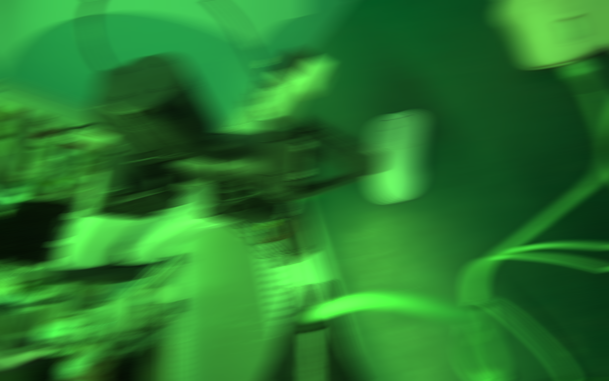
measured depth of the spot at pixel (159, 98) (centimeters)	14.1
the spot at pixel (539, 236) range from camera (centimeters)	19.4
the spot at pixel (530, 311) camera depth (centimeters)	18.8
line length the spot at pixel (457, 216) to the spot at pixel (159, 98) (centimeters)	29.6
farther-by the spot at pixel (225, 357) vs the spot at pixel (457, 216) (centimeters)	20.1
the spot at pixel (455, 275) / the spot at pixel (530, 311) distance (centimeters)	5.6
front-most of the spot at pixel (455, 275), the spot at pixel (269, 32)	spot at pixel (455, 275)
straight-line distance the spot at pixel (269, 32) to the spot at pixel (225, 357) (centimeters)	64.5
